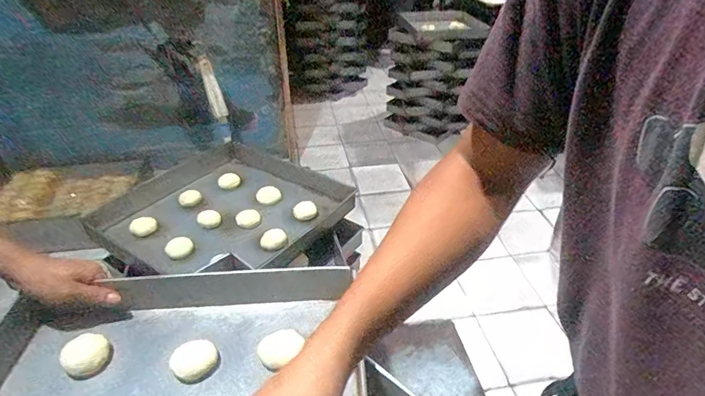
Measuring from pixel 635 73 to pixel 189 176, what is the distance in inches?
47.41

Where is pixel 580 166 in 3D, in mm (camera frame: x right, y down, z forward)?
(156, -22, 295)

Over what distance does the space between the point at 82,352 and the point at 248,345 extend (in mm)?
212

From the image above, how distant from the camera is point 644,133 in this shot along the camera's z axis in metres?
0.232

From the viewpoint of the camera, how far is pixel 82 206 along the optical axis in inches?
92.77

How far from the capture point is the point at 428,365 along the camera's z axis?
696 mm

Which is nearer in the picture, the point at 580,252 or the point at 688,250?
the point at 688,250

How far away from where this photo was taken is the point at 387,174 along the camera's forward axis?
2.443 m

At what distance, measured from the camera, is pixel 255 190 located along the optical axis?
3.812 feet

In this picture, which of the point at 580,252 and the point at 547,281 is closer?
the point at 580,252

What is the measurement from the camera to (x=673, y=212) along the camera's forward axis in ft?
0.723

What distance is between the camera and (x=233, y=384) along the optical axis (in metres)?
0.547

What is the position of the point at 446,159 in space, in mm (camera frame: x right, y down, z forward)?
(91, -38, 422)

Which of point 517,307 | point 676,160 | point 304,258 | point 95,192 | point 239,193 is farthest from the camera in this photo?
point 95,192

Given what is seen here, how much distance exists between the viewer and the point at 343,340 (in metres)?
0.337

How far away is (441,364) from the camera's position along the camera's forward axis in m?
0.699

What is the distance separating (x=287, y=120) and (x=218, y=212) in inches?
56.25

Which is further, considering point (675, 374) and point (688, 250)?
point (675, 374)

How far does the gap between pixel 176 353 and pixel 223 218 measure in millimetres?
518

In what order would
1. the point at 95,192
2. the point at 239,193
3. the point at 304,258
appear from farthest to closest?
the point at 95,192, the point at 239,193, the point at 304,258

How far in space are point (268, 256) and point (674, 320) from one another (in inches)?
29.97

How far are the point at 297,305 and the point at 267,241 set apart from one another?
347mm

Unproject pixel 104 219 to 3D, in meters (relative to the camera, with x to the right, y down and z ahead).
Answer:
(-0.596, 0.052, 1.038)
